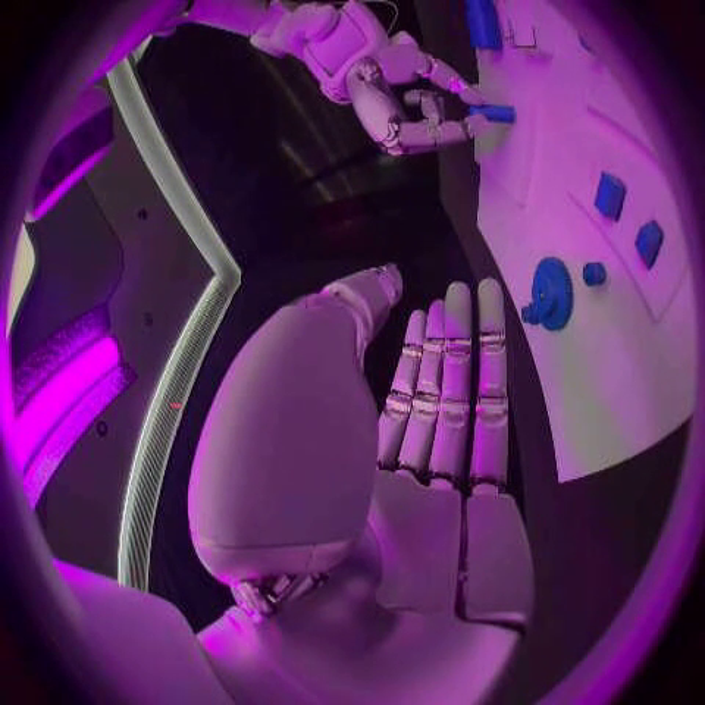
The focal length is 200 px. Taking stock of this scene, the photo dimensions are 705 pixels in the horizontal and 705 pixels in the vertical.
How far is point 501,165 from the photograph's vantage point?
182mm

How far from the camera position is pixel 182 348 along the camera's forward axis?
1183mm

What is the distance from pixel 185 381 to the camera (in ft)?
3.920

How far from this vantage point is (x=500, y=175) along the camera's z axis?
0.644 ft

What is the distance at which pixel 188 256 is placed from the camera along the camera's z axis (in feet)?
4.262

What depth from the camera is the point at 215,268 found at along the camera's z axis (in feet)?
4.783

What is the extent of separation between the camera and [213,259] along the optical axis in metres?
1.457

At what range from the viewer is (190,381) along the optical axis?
1219mm

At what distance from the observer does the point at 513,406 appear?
11.52 inches
